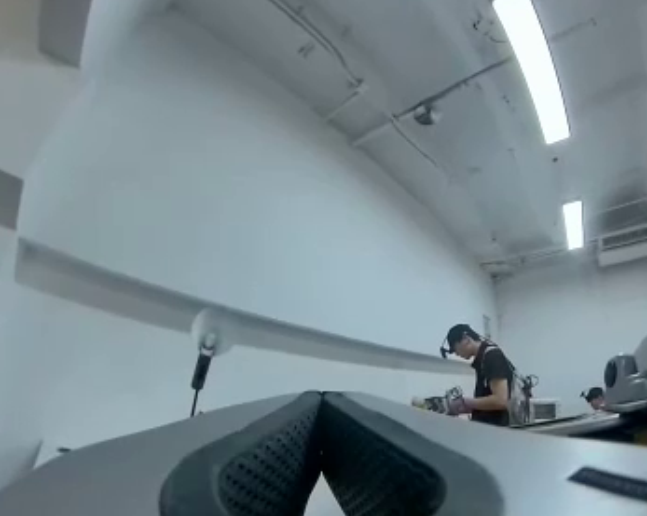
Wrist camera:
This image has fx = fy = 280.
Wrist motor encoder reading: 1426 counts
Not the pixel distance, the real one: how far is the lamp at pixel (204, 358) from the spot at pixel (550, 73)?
2.29 m
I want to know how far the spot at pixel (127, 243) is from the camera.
0.99 m
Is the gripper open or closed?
Closed, with fingertips touching
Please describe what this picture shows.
The picture shows a white-walled room viewed from behind a dark two-fingered gripper, with a person in a black cap and dark shirt standing on the right beneath bright ceiling lights.
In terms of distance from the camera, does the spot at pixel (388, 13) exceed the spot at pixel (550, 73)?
yep
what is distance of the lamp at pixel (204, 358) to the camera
0.84 m
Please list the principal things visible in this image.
Gripper fingers, people, ceiling lights, white walls, pipes
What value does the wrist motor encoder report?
1426 counts
